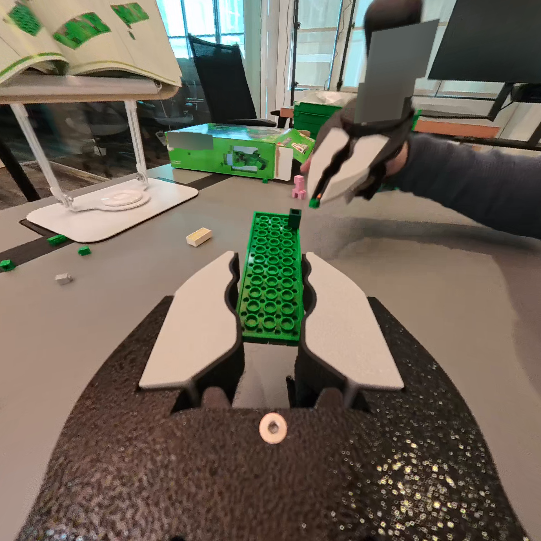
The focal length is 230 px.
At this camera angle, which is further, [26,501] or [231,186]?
[231,186]

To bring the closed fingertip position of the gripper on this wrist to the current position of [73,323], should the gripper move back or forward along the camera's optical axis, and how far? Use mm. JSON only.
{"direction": "forward", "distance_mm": 60}

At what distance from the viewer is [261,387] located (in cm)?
16.7

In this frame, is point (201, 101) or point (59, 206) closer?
point (59, 206)

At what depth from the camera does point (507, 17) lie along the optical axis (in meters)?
1.748

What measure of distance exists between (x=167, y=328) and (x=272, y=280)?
58 millimetres

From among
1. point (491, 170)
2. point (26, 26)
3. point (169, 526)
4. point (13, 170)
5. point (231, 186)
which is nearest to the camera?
point (169, 526)

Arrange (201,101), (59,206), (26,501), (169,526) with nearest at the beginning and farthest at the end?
(169,526), (26,501), (59,206), (201,101)

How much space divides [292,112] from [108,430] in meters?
1.128

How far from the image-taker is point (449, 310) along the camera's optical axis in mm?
230

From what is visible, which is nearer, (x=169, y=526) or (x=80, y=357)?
(x=169, y=526)

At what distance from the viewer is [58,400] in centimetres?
15.5

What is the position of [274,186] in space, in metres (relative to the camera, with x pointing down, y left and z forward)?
(-0.180, -0.009, 0.489)

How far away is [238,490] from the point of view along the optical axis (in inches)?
1.62

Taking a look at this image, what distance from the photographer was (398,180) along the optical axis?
322mm

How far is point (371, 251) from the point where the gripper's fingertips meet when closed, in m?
0.215

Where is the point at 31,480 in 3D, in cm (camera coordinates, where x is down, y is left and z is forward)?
(11.5, 13.0, 12.4)

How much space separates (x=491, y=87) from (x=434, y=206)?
161.59 inches

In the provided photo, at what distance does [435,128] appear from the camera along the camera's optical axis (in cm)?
74.8

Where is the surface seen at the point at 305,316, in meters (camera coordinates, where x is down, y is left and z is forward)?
(0.017, -0.013, 0.084)

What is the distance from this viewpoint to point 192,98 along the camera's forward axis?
10.404 feet

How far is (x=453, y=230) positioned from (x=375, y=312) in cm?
38.2

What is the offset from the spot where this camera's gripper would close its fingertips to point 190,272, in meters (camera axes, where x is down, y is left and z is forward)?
(0.011, 0.093, 0.120)

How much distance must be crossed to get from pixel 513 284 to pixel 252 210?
1.180 ft

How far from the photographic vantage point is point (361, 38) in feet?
10.445

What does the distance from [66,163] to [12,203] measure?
3.858 ft

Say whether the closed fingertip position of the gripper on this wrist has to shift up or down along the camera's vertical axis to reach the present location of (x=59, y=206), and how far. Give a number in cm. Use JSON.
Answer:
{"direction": "up", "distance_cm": 9.6}
